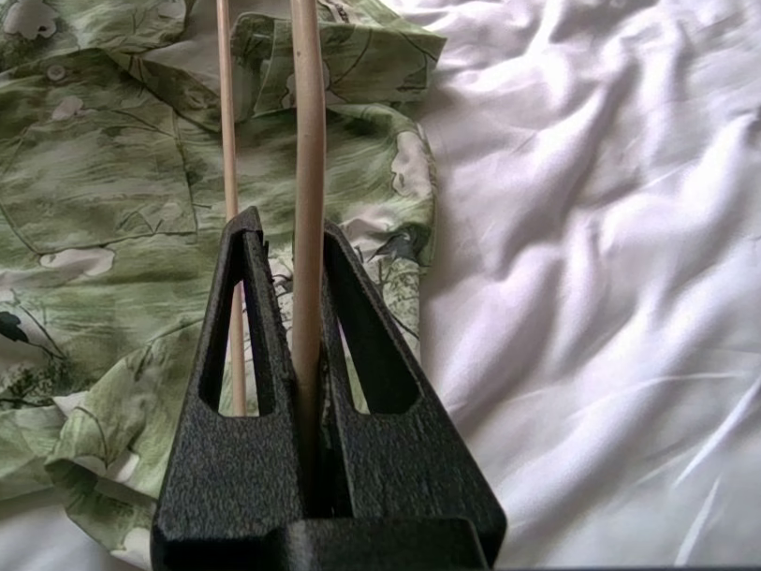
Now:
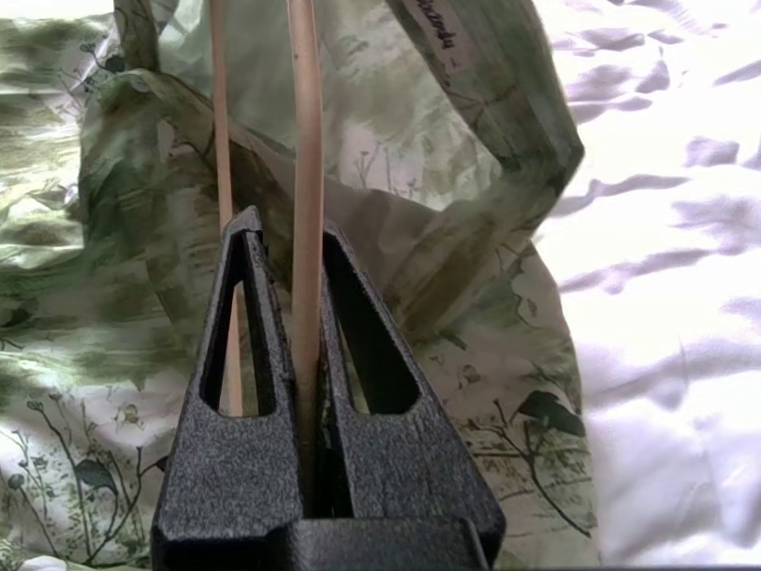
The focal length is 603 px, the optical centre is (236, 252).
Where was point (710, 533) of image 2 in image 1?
[474, 275]
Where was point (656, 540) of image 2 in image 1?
[433, 289]
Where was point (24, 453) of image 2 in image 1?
out of view
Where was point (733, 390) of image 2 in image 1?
[485, 168]
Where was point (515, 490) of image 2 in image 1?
hidden
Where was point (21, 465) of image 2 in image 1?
out of view
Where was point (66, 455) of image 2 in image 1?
out of view
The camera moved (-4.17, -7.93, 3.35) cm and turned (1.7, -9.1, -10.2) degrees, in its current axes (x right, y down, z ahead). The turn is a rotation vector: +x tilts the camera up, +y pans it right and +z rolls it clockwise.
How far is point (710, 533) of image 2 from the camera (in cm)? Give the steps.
Same point in image 1: (474, 275)
Lens distortion: too large to triangulate
Estimated depth ≈ 27.4 cm
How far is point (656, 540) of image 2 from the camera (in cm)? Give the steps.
Same point in image 1: (433, 289)
Lens distortion: small
With the camera's turn undone = (433, 289) rotated by (-1.7, 9.1, 10.2) degrees = (534, 356)
Parallax in y = 356 − 540 = -184 px
Pixels from centre = 356 − 252 = 104 px
Depth = (focal length × move down − pixels from centre × move ahead) / parallax = (603 × (-7.93) − 104 × 3.35) / (-184) = (-4781.79 − 348.4) / (-184) = -5130.19 / (-184) = 27.9 cm
